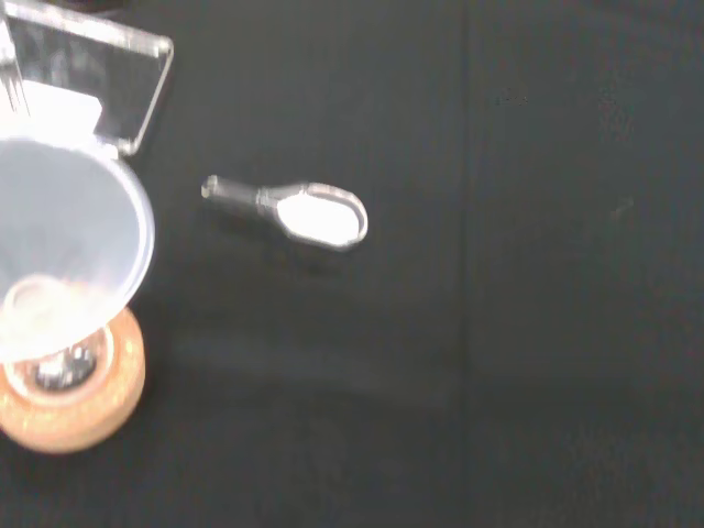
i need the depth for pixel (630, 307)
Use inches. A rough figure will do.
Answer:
19 inches
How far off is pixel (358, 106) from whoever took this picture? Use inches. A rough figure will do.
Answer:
20 inches
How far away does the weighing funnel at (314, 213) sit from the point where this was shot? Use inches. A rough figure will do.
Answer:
17 inches
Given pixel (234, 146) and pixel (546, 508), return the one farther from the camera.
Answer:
Pixel (234, 146)
